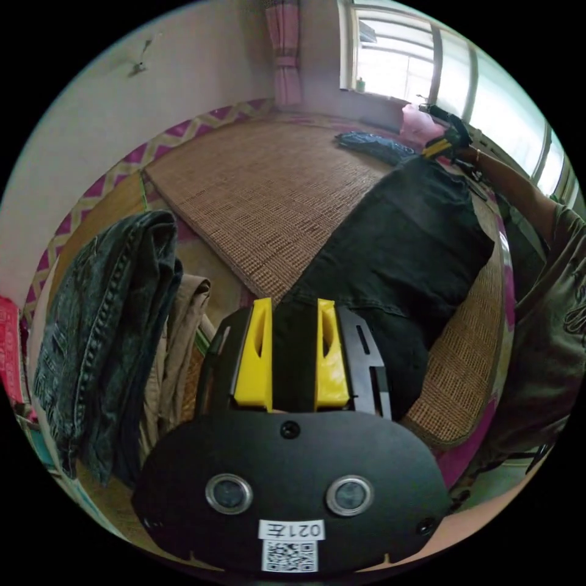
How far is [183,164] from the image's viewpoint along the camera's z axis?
62.0cm

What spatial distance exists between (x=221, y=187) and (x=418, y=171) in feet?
2.260

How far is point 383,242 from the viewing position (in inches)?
12.07

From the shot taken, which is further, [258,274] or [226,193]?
[226,193]

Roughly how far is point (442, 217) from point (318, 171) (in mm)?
393

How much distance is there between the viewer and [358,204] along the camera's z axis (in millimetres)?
358

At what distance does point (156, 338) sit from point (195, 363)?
2.59 inches

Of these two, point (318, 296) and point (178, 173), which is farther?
point (178, 173)

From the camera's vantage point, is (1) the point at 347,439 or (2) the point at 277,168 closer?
(1) the point at 347,439

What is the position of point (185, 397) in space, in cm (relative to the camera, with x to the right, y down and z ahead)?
(-15.7, 14.1, 19.4)

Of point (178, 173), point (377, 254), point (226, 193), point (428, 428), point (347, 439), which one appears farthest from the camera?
point (178, 173)

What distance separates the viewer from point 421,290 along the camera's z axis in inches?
10.23

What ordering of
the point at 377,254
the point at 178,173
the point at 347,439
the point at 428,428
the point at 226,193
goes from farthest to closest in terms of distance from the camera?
the point at 178,173 → the point at 226,193 → the point at 377,254 → the point at 428,428 → the point at 347,439

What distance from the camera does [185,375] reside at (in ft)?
0.675

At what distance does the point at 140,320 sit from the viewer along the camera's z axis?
6.36 inches

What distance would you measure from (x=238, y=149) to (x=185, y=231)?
1.927ft

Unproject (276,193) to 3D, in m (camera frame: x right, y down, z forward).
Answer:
(-0.051, -0.269, 0.400)

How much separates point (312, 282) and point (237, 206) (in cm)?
29.3

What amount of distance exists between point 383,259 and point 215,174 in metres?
0.619

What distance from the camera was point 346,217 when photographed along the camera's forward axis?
0.338 meters

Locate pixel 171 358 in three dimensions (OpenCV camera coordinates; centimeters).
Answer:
(-17.8, 8.6, 20.1)

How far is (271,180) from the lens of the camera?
1.429 ft

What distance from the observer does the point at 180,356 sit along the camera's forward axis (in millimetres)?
211
